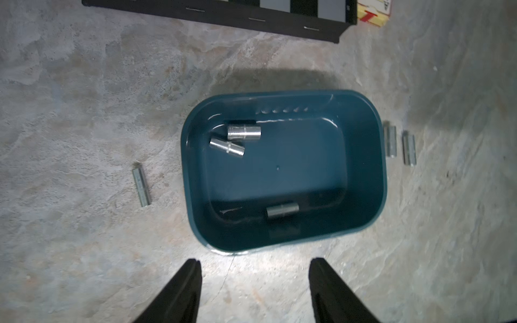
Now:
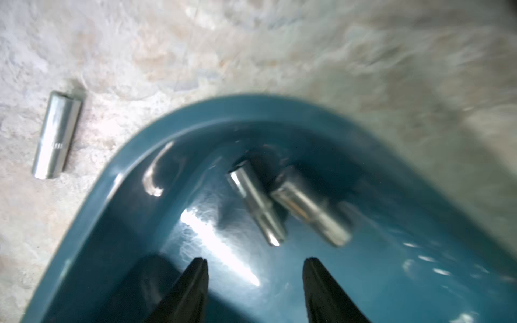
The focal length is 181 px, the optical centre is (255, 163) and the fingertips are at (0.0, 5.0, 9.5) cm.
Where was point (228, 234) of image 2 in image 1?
[225, 169]
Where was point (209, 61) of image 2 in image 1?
[175, 117]
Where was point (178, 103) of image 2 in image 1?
[176, 139]
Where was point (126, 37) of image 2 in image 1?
[142, 133]
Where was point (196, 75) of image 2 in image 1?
[175, 125]
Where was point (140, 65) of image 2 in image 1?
[153, 138]
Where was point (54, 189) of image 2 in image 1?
[151, 213]
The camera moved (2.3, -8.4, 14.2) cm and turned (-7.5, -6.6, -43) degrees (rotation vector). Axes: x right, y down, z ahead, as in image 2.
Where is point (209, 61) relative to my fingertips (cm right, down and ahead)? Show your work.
In image 1: (175, 117)
Lens distortion: small, but non-square pixels can throw off triangulation
Depth ≈ 10.1 cm
Right of the camera ≈ -2.6 cm
Down from the camera ≈ -5.3 cm
From the fingertips = (right, down, depth) - fingertips = (-2.6, -5.3, 10.1) - (0.0, 5.0, 9.5) = (-2.6, -10.3, 0.6) cm
Would closing now pinch that exact spot? no
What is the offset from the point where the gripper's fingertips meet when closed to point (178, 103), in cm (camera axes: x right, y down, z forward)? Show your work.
In image 1: (176, 139)
Lens distortion: small
Corrected for the turn = (176, 139) rotated by (7.5, 6.6, 43) degrees = (241, 77)
Shift in x = 241 - 178 = 63 px
Pixels from centre = 241 - 255 = -14 px
Depth = (focal length · move right - pixels from centre · move ahead) / shift = (181 · 2.3 - (-14) · 14.2) / 63 = (416.3 - (-198.8)) / 63 = 615.1 / 63 = 9.8 cm
Right of the camera ≈ -4.2 cm
Down from the camera ≈ -3.0 cm
From the fingertips = (right, down, depth) - fingertips = (-4.2, -3.0, 9.8) - (0.0, 5.0, 9.5) = (-4.2, -8.0, 0.3) cm
Would closing now pinch that exact spot? no
